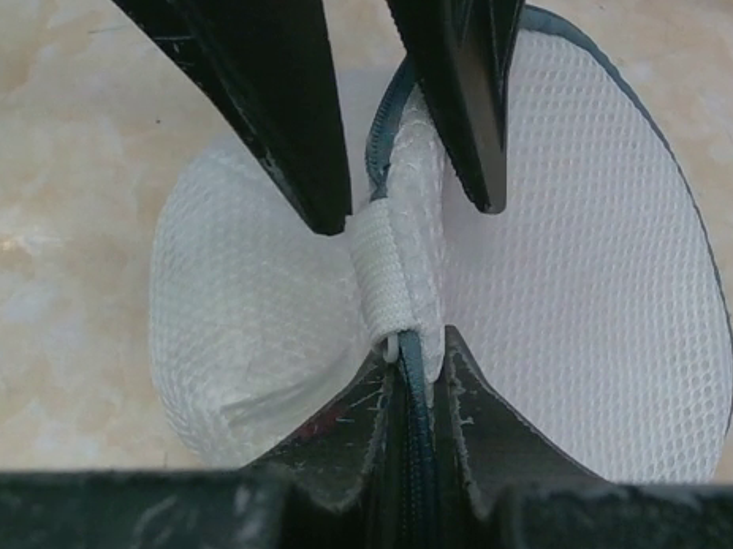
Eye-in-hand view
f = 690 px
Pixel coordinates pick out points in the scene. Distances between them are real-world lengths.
| d(pixel column 596, row 450, pixel column 407, row 124) | 9.0 cm |
| pixel column 407, row 124 depth value | 13.0 cm |
| pixel column 596, row 450 distance from lens | 16.0 cm |
